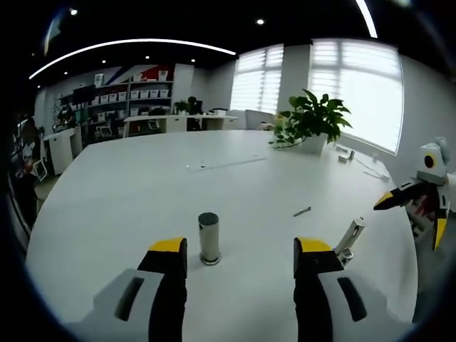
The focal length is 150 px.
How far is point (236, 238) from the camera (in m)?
0.19
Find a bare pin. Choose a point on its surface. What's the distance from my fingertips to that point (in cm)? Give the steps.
Where the fingertips would meet: at (242, 244), depth ≈ 11.6 cm
Bare pin: at (207, 236), depth ≈ 13.2 cm
Ahead = object depth − fingertip depth = 13.2 − 11.6 = 1.6 cm
Right of the fingertips ≈ -3.2 cm
Down from the fingertips ≈ 0.1 cm
Straight-line distance = √(ahead² + right² + down²) = √(1.6² + (-3.2)² + 0.1²) = 3.6 cm
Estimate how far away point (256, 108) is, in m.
3.28
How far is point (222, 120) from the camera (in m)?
3.06
